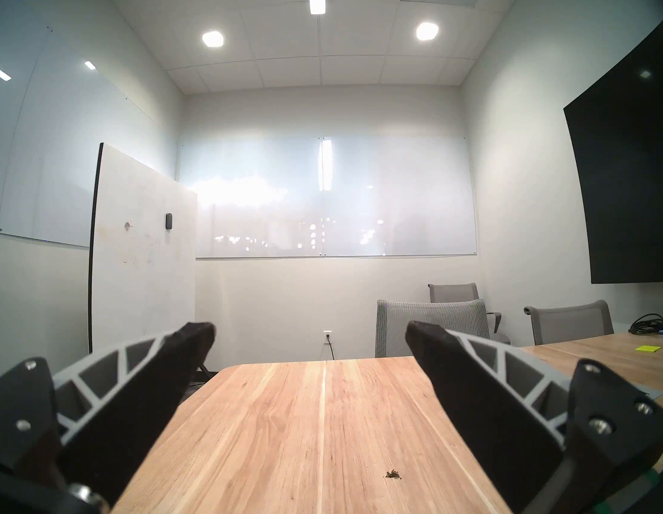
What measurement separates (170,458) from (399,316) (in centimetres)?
100.8

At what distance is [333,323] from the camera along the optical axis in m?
2.69

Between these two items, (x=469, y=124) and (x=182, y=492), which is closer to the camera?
(x=182, y=492)

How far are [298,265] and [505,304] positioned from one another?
5.899 ft

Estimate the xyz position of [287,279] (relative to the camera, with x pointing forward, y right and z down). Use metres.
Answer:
(2.739, -0.411, 0.213)

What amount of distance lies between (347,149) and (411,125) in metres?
0.70

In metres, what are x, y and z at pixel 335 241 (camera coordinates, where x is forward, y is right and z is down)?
(2.769, 0.043, -0.148)

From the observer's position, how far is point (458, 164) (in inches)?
111.52

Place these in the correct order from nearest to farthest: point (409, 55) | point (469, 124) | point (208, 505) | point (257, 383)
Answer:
point (208, 505) < point (257, 383) < point (409, 55) < point (469, 124)

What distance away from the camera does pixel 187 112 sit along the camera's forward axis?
2.93 meters

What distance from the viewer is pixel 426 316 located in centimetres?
120.8

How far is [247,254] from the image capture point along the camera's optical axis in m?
2.76

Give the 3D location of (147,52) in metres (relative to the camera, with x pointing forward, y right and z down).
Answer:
(2.228, -1.669, -1.881)

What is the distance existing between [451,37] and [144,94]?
2.75 m

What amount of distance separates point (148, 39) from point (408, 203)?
9.307 ft

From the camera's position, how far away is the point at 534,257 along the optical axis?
1.99m

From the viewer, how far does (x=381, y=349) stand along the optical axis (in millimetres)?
1218

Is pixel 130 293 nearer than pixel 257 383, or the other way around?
pixel 257 383

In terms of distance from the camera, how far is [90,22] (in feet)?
4.91

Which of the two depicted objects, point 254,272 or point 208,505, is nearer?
point 208,505

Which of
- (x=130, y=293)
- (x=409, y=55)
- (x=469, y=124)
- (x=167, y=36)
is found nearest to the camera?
(x=130, y=293)

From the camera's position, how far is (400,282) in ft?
8.94

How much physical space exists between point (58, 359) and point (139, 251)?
32.41 inches
